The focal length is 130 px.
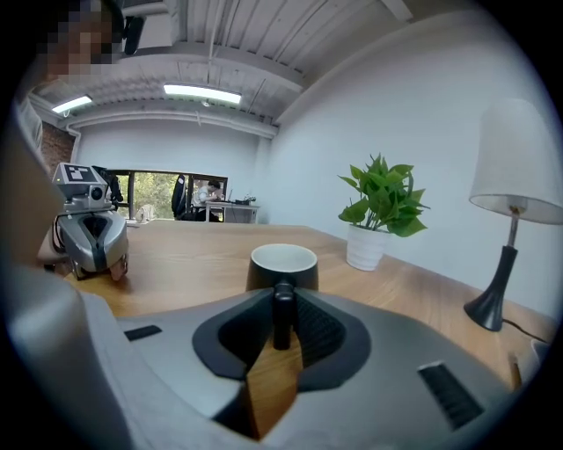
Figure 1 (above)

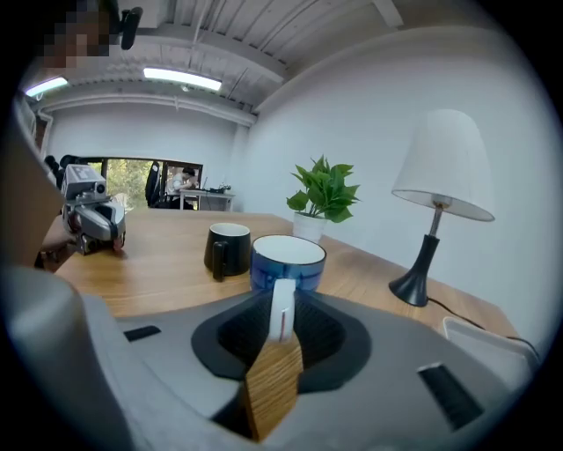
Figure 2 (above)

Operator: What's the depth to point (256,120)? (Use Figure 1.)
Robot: 2.65 meters.
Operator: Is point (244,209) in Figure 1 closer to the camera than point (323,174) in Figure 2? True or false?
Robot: False.
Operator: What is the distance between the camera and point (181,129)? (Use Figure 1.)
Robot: 2.08 meters.
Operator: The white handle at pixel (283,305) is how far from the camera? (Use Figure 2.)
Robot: 0.10 meters.
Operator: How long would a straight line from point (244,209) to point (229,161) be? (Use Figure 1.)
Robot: 1.16 meters.
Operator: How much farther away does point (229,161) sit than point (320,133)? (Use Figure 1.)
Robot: 1.36 meters.
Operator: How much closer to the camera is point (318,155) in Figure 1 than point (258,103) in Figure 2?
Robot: 0.81 meters.
